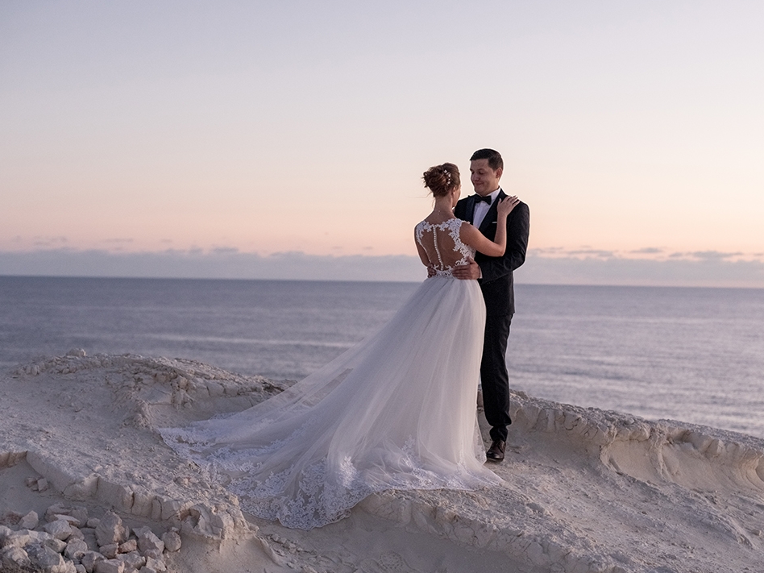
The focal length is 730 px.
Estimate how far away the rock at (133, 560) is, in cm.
418.8
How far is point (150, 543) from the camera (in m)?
4.38
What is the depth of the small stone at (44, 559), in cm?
390.4
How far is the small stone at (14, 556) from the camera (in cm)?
385.9
